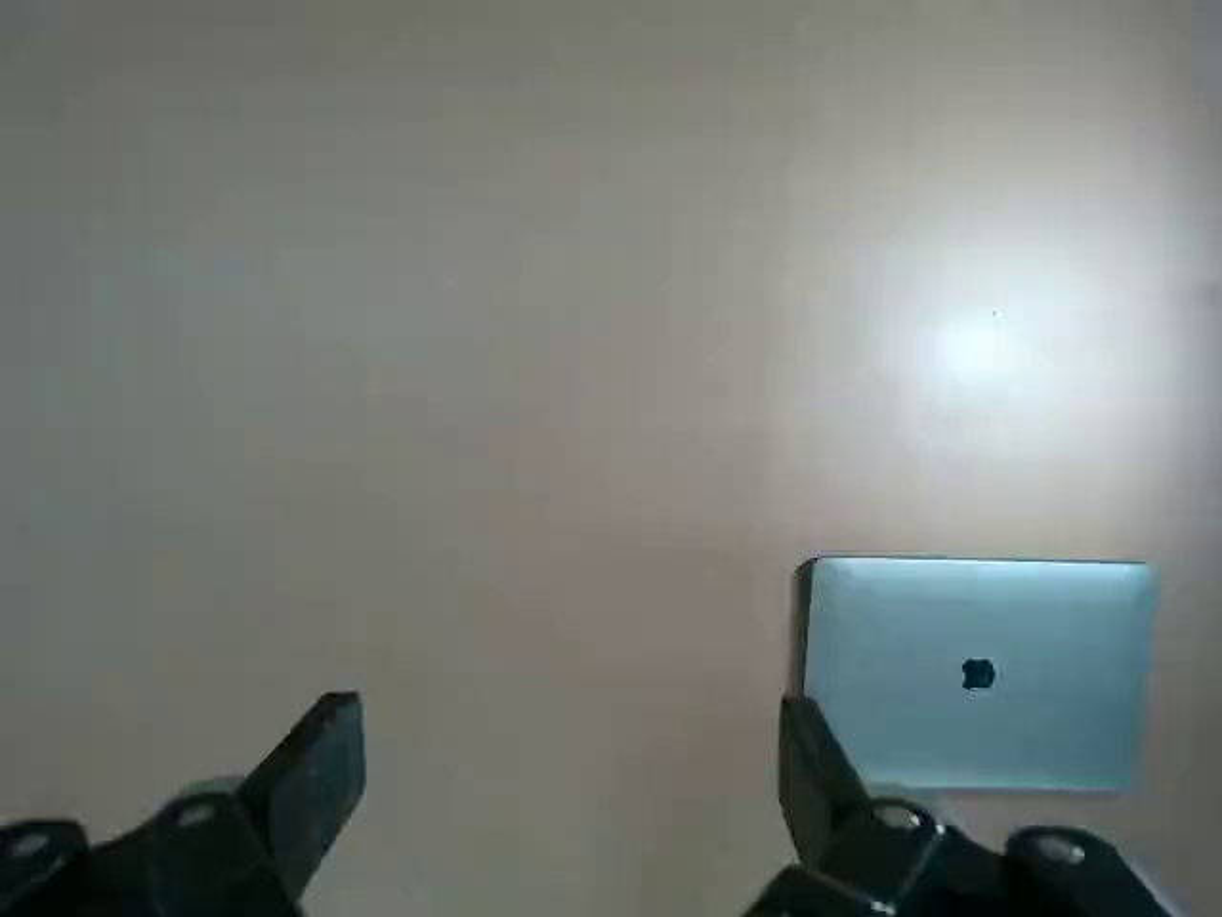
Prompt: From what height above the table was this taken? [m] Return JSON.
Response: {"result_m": 0.623}

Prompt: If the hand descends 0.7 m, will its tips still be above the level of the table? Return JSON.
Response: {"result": false}

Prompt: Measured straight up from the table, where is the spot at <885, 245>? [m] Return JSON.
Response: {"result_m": 0.000}

